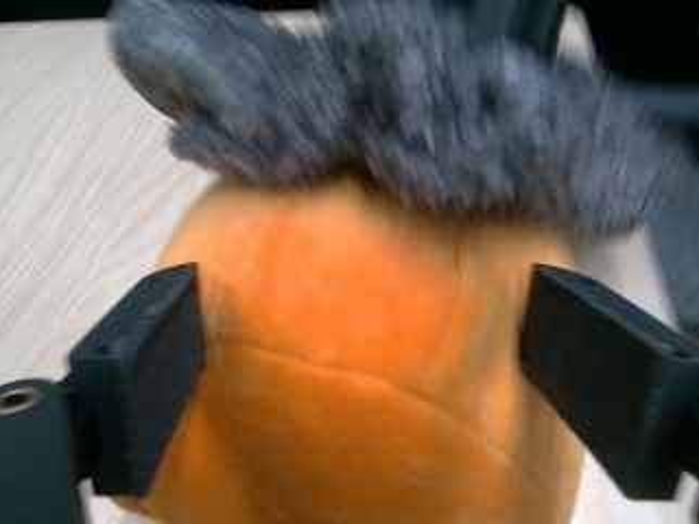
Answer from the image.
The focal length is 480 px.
(1) Find the real distance, not the image one, between the spot at pixel x=7, y=121 and the orange plush @ x=361, y=361. Give it in centimeters. Digits only.
Solution: 37.7
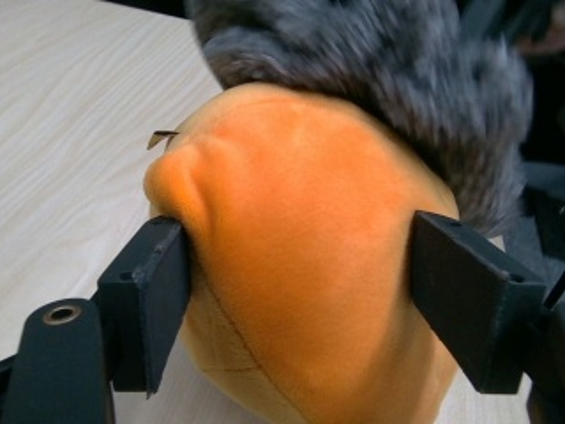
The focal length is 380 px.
(2) Find the real distance, not the image one, between the orange plush toy @ x=308, y=257 and the spot at pixel x=292, y=334. Give it in centimeters. Digits only.
Solution: 1.7
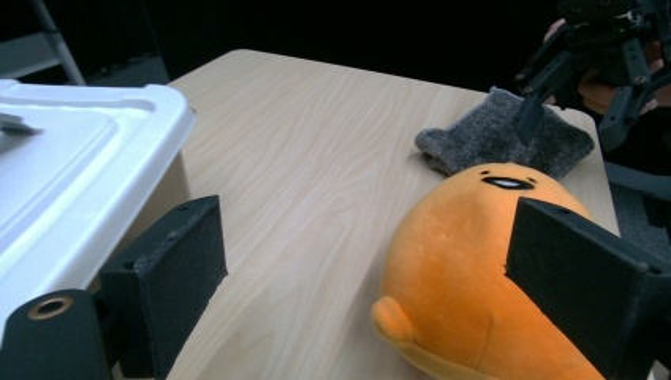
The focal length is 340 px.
(3) Find the real distance, not the image one, between the plush toy @ x=466, y=277 and the spot at pixel x=187, y=119. Give it in centimeters. Digits only.
Solution: 17.5
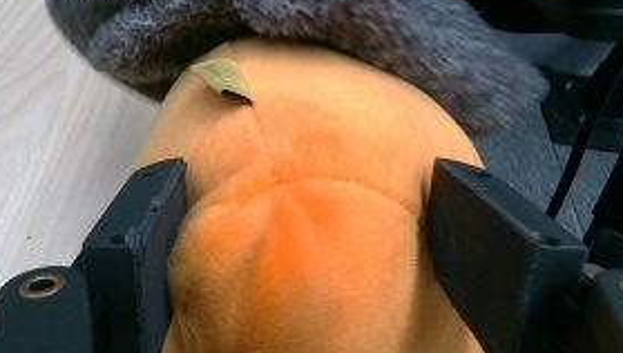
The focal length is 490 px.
(4) Find the real distance, not the image one, between the toy @ x=300, y=264 and the spot at pixel x=244, y=191. Give it in centimeters. Digits only.
Solution: 1.7
